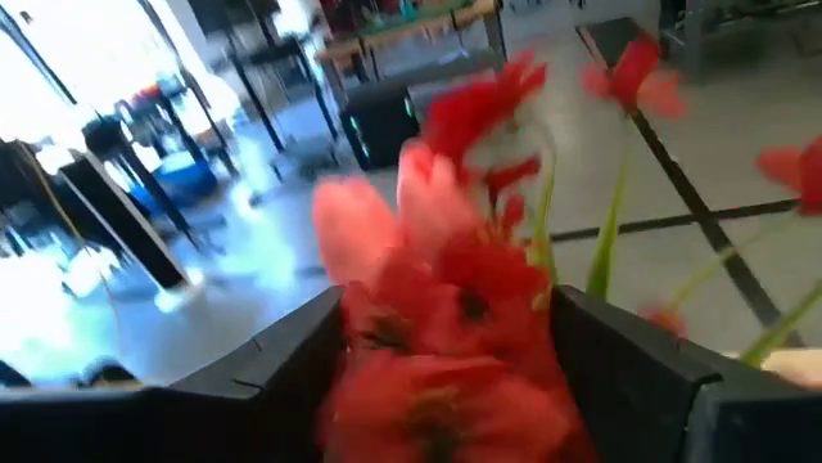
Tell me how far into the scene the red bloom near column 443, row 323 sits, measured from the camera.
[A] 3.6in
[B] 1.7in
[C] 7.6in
A

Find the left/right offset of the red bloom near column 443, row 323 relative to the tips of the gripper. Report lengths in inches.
0.2in left

